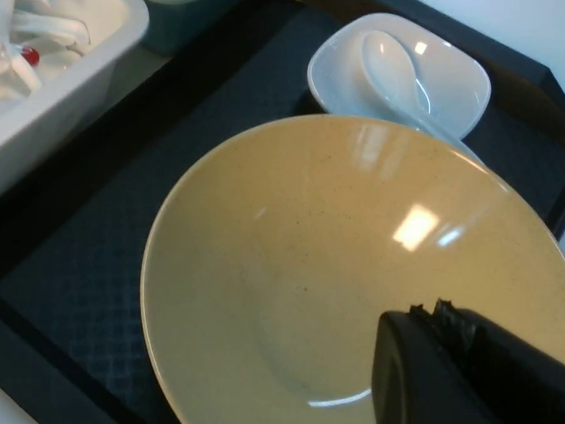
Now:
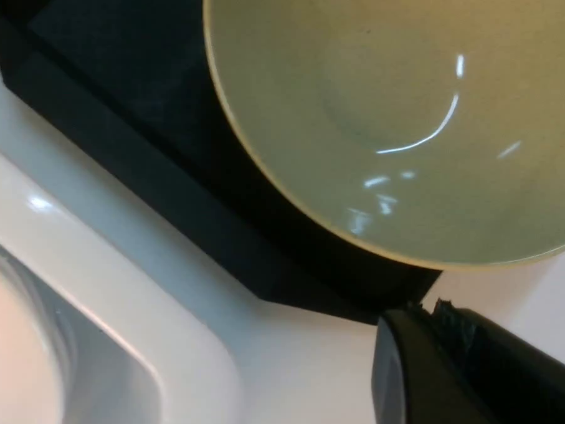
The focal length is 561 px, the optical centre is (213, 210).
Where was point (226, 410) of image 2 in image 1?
out of view
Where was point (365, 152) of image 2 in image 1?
[311, 405]
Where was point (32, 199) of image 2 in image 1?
out of view
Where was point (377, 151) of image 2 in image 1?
[323, 404]
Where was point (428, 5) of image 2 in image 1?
[357, 263]
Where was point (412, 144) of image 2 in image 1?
[357, 396]
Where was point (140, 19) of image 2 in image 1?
[97, 279]
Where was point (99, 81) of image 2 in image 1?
[53, 338]
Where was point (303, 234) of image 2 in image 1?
out of view
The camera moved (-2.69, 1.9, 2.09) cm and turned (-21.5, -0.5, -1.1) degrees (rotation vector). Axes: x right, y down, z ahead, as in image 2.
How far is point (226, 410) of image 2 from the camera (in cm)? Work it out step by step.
Match in image 1: out of view, so can't triangulate
Depth ≈ 15.7 cm
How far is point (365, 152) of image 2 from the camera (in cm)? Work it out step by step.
Match in image 1: (311, 405)
Lens distortion: small
Without the rotation = (311, 405) rotated by (21.5, 0.5, 1.1) degrees = (309, 189)
Shift in x = 309 - 365 = -56 px
Pixels from centre = 309 - 213 = 96 px
Depth = (focal length × move right - pixels from centre × move ahead) / shift = (561 × (-2.69) - 96 × 2.09) / (-56) = (-1509.09 - 200.64) / (-56) = -1709.73 / (-56) = 30.5 cm
